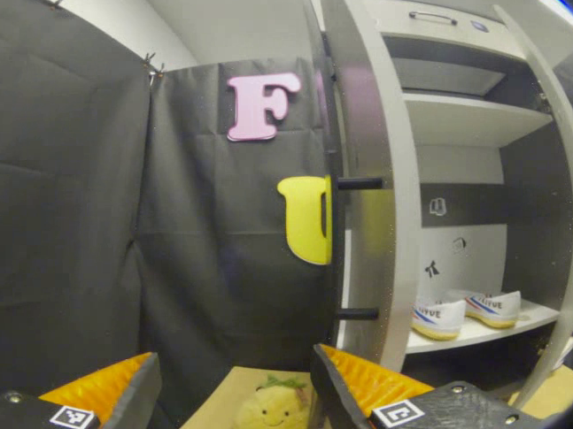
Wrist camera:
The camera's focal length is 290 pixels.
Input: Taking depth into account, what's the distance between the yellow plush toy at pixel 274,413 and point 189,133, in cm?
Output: Approx. 121.4 cm.
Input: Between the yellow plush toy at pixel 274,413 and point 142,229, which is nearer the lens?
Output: The yellow plush toy at pixel 274,413.
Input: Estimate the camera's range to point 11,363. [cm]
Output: Approx. 36.9 cm.
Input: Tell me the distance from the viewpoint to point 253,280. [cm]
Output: Approx. 106.0 cm.
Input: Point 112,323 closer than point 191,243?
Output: Yes.
